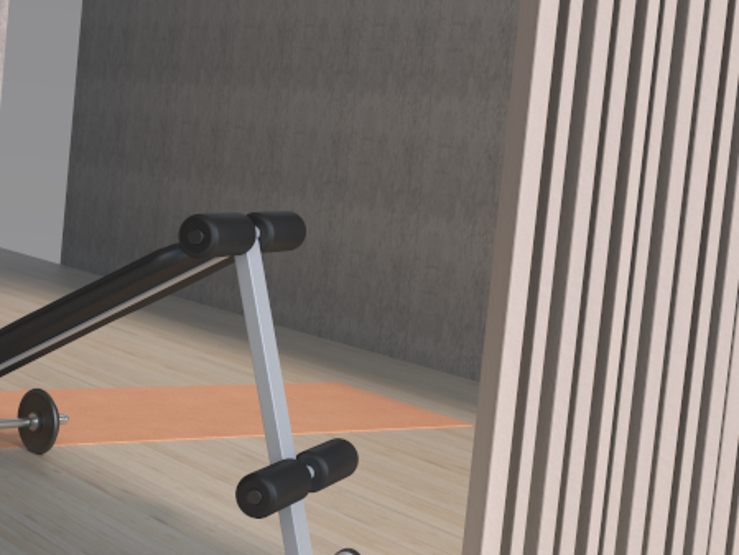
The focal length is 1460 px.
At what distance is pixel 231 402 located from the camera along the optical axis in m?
4.85

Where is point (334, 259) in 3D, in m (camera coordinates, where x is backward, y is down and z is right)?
(-6.60, -0.08, -0.16)

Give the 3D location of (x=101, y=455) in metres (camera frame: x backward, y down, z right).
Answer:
(-3.90, 0.48, -0.72)

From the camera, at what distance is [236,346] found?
611cm

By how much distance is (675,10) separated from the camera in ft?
4.26

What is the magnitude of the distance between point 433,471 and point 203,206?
11.6 feet

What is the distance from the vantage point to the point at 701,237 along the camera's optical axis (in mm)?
1387

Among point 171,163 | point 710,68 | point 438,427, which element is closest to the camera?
point 710,68

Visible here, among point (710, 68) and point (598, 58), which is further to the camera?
point (710, 68)

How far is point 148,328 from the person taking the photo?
20.9 ft

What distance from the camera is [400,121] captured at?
20.6 ft

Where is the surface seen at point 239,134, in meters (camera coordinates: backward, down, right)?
(-7.19, -0.71, -0.64)

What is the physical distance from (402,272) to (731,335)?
4.84 metres

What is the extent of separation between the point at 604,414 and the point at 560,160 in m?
0.23

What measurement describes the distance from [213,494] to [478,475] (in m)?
2.43

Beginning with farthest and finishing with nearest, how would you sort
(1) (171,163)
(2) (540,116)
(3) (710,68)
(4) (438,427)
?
1. (1) (171,163)
2. (4) (438,427)
3. (3) (710,68)
4. (2) (540,116)

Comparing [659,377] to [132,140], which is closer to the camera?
[659,377]

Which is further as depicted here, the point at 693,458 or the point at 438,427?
the point at 438,427

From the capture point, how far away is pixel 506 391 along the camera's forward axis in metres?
1.23

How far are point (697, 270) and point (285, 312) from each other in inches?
218

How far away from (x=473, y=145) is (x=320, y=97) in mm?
1044

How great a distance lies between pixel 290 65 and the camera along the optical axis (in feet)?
22.6

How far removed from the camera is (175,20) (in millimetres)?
7678
